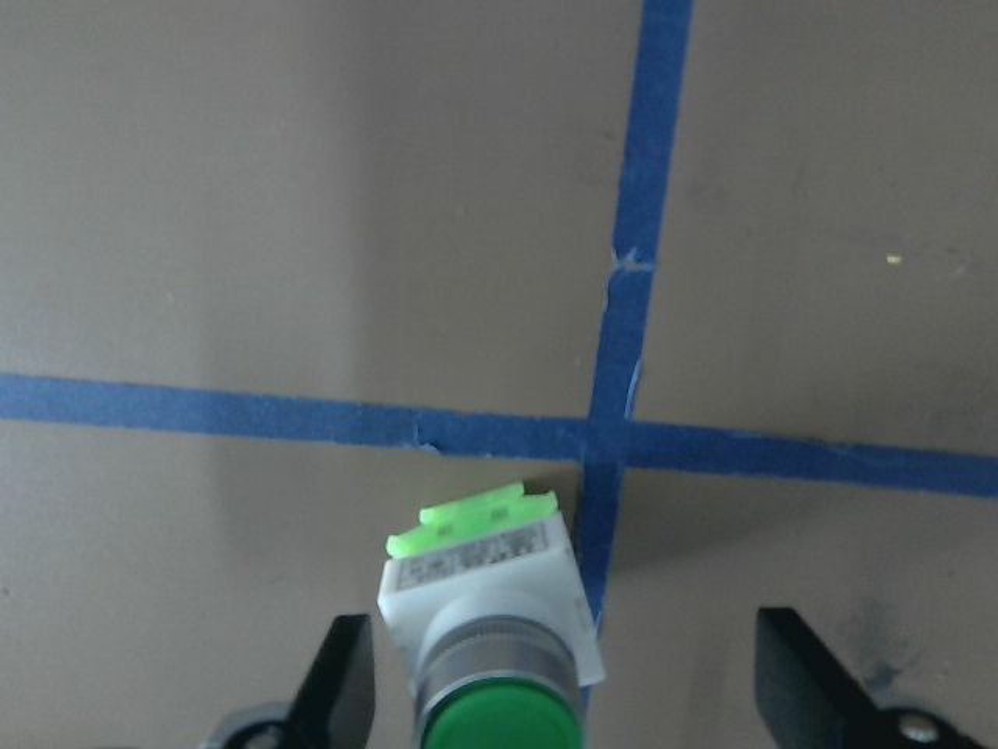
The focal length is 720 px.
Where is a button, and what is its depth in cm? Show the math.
Location: (488, 612)
Opposite edges: (405, 653), (589, 605)
Apparent span = sqrt((589 - 405)^2 + (653 - 605)^2) = 190 px
Physical span ≈ 3.5 cm
Depth = focal length * physical span / apparent span = 720 * 3.5 / 190 = 13.3 cm
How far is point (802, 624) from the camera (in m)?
0.137
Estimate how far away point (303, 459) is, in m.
0.158
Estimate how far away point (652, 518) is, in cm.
16.6
